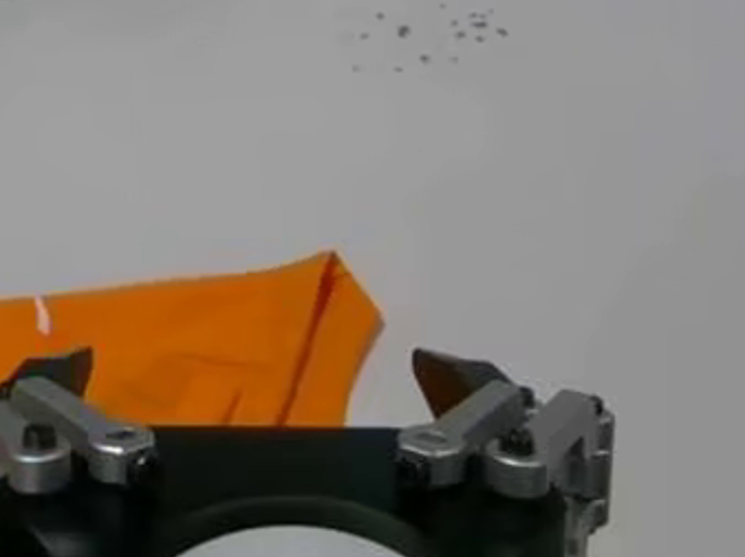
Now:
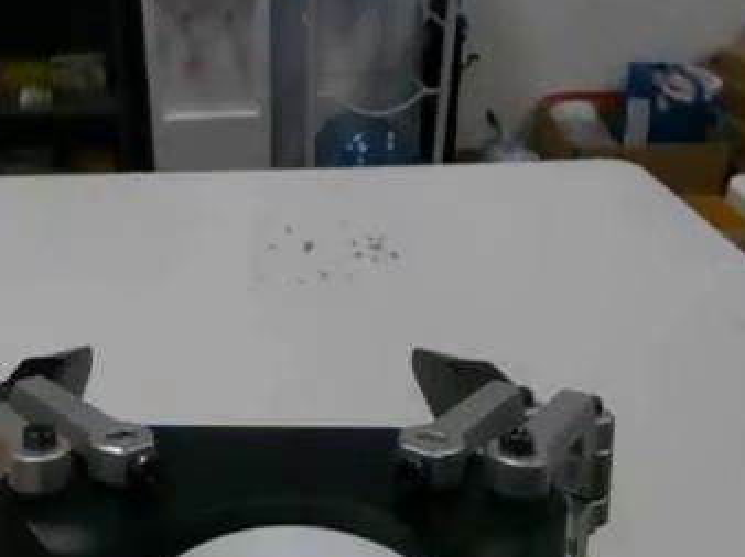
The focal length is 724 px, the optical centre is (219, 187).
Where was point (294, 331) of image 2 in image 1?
[392, 122]
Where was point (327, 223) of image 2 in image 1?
[420, 5]
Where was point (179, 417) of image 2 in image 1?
[277, 216]
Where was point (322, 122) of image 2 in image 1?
out of view
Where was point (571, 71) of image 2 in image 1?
out of view
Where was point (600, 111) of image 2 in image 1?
out of view
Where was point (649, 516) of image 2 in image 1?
out of view
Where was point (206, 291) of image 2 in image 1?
[292, 88]
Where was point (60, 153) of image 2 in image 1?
out of view
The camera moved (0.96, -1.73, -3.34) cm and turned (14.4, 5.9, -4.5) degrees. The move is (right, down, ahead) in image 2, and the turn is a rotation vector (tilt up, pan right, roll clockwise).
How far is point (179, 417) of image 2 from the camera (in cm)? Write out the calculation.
Match in image 1: (277, 216)
Lens distortion: small
Corrected for the turn = (277, 216) rotated by (-14.4, -5.9, 4.5) degrees = (193, 405)
Shift in x = 193 - 179 = 14 px
Pixels from centre = 193 - 219 = -26 px
Depth = (focal length × move right - pixels from centre × move ahead) / shift = (724 × 0.96 - (-26) × (-3.34)) / 14 = (695.04 - 86.84) / 14 = 608.2 / 14 = 43.4 cm
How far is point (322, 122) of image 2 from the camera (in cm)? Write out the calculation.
Match in image 1: out of view, so can't triangulate
Depth ≈ 197.6 cm
